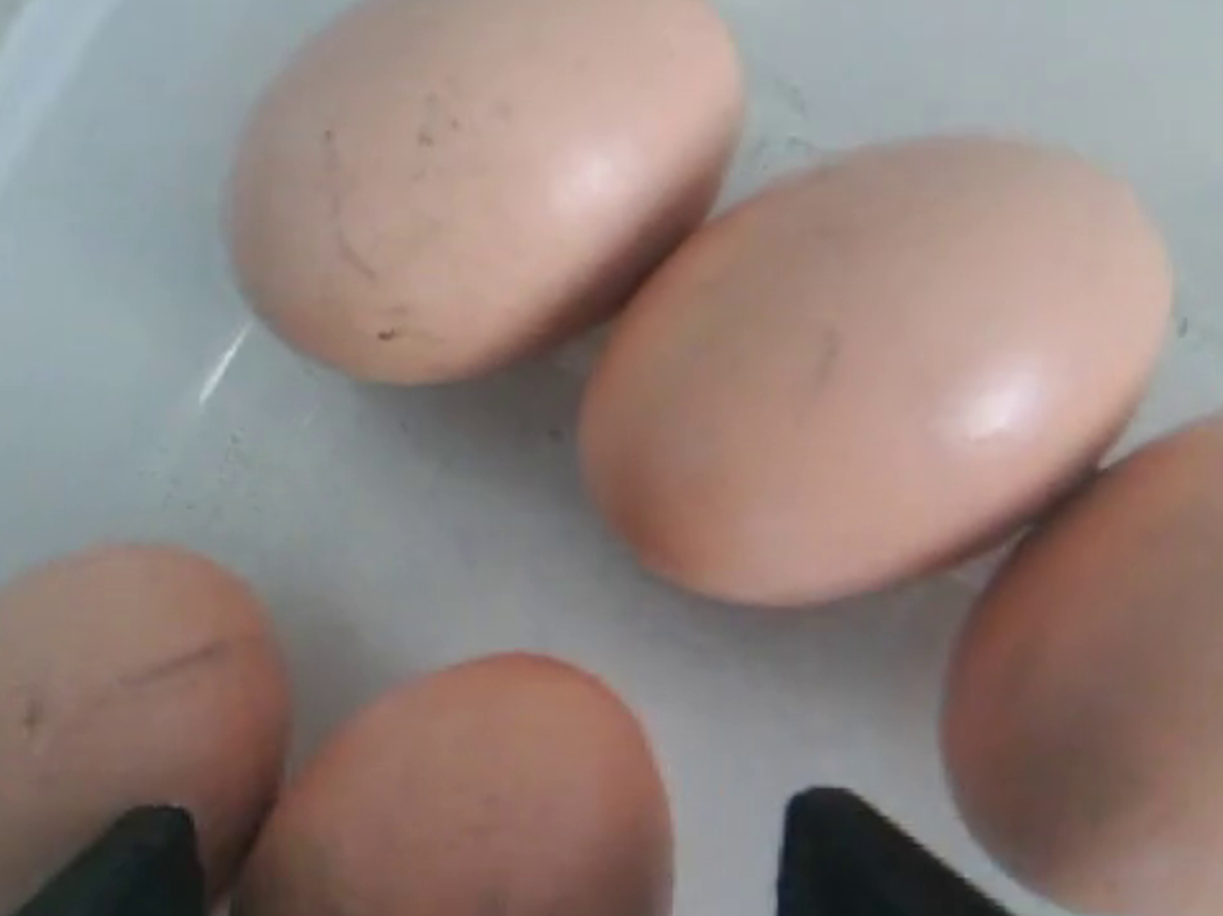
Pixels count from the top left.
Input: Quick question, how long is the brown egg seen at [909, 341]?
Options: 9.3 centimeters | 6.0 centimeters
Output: 6.0 centimeters
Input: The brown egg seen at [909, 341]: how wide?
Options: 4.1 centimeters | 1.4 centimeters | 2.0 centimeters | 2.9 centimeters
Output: 4.1 centimeters
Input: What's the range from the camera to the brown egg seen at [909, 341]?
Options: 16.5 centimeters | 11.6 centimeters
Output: 11.6 centimeters
